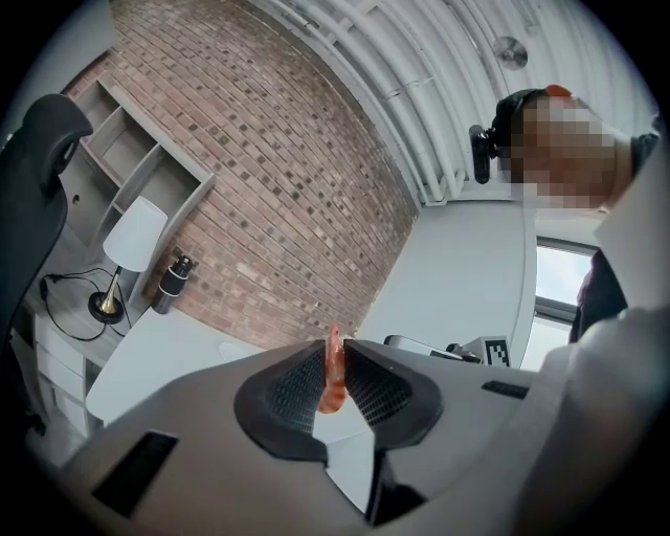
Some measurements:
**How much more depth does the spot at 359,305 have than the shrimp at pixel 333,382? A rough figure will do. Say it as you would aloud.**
one thousand one hundred sixty-four millimetres

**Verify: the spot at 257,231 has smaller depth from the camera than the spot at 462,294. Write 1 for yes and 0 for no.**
1

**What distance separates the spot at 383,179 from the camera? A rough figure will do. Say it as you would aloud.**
one thousand two hundred millimetres

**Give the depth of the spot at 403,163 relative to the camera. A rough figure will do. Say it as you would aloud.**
one thousand three hundred twenty-four millimetres

